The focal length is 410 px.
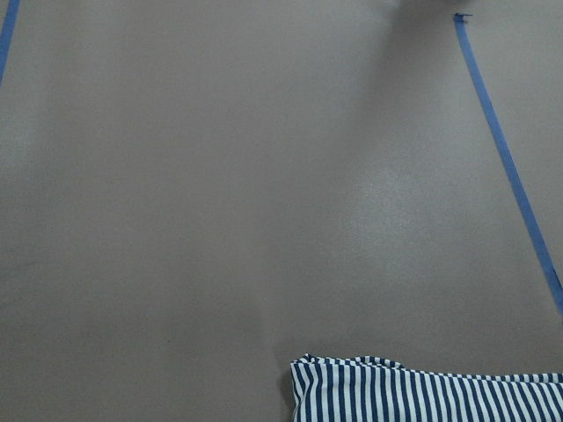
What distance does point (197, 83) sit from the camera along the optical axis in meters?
0.334

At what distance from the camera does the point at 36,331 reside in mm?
246

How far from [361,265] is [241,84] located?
0.176 metres

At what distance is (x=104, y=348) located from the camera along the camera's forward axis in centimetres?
24.5

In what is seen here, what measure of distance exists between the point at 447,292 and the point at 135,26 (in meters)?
0.330

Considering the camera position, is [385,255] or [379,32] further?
[379,32]

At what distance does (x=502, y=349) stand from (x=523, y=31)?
0.308 metres

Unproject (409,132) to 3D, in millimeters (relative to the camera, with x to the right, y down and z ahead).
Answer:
(103, -66, 331)

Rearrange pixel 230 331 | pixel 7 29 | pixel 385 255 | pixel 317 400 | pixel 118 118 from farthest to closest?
1. pixel 7 29
2. pixel 118 118
3. pixel 385 255
4. pixel 230 331
5. pixel 317 400

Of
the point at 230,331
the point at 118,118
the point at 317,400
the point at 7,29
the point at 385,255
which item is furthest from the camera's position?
the point at 7,29

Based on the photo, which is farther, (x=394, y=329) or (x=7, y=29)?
(x=7, y=29)

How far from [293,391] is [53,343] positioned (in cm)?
14.6

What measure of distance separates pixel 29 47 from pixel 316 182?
0.852 ft

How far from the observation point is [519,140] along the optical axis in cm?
33.7

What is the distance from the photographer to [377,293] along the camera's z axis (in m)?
0.273

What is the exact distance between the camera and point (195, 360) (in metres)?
0.247

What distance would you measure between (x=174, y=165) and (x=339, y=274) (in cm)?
14.3

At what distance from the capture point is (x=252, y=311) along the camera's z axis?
0.262 meters

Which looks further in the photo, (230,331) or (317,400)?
(230,331)

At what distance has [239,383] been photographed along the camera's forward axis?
24.4 cm

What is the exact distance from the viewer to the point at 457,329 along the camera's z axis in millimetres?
268

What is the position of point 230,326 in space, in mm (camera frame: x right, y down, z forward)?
(-32, 71, 257)

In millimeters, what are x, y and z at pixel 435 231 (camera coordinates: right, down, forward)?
(111, 13, 296)
